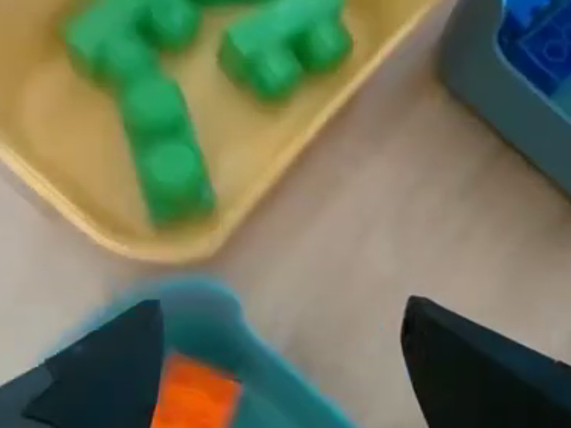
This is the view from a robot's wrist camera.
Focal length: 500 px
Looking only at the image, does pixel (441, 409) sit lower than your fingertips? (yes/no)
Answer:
Yes.
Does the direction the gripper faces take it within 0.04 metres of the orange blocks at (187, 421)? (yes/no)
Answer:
no
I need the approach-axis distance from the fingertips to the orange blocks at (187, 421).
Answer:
Around 0.068 metres to go.
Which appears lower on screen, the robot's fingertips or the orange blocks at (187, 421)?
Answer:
In the picture, the orange blocks at (187, 421) appears lower than the robot's fingertips.
